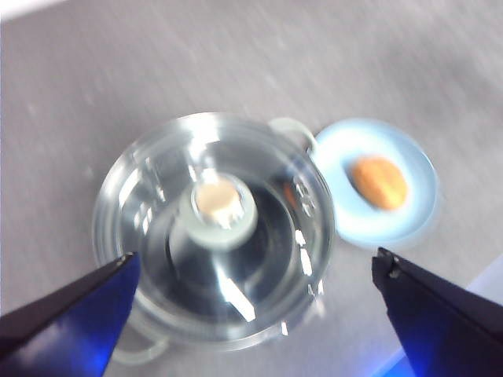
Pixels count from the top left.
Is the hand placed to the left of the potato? yes
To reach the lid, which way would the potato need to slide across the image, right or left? left
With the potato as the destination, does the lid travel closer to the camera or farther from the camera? farther
